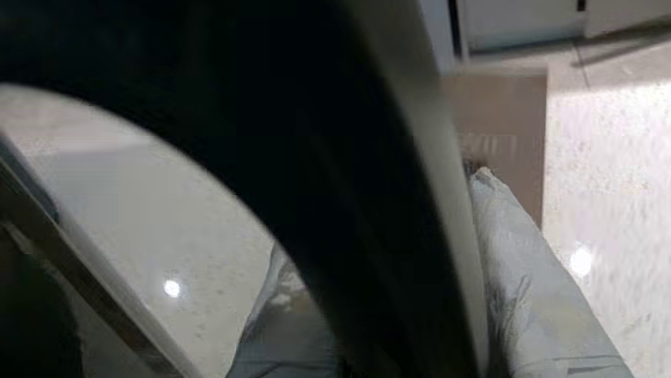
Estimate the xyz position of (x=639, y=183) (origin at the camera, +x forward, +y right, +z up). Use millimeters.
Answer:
(398, 208, 4)

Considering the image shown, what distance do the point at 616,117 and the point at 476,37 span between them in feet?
4.606

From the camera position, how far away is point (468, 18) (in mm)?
1736

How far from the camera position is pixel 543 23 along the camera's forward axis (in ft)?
5.664

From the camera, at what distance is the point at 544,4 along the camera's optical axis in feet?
5.518

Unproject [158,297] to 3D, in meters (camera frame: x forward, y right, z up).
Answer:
(0.434, -0.129, -0.079)

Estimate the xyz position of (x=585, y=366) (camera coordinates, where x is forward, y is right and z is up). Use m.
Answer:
(0.075, 0.033, -0.023)

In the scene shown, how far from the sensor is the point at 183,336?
402mm

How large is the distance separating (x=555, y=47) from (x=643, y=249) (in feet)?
5.120

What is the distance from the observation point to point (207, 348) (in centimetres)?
39.0

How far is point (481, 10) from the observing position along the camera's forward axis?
171.3 centimetres

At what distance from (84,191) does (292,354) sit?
1.675ft

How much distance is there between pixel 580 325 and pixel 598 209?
1.119 feet

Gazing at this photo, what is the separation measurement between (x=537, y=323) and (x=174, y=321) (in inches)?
14.46

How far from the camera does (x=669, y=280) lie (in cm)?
34.2

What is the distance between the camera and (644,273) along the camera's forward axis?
35.0 cm

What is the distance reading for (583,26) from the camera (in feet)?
5.660
